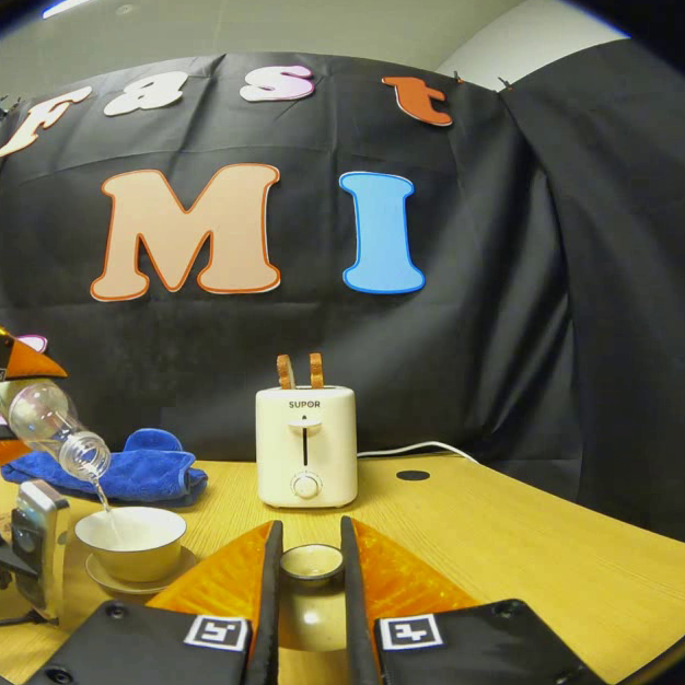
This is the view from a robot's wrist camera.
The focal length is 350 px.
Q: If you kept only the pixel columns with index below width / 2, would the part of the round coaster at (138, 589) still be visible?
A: yes
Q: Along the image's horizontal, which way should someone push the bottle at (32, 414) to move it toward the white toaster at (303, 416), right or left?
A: right
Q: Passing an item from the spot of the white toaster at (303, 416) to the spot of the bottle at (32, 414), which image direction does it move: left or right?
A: left
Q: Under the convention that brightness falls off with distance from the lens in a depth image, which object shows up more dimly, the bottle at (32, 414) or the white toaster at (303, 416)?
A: the white toaster
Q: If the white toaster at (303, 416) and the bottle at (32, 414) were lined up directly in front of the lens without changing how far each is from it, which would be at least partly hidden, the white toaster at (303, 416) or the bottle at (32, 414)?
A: the white toaster
